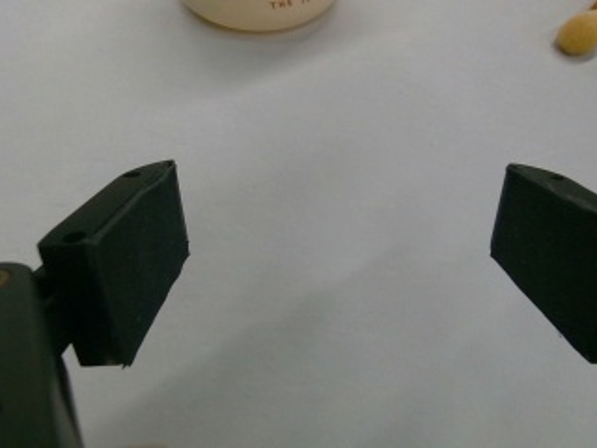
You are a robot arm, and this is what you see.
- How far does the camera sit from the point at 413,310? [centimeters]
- approx. 14.5 centimeters
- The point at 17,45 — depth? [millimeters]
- approx. 223 millimeters
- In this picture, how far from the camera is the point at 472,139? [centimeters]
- approx. 19.2 centimeters
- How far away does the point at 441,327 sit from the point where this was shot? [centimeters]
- approx. 14.2 centimeters
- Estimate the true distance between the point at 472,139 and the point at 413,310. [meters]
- approx. 0.097 meters
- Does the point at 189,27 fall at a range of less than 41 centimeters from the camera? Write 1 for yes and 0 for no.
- 1
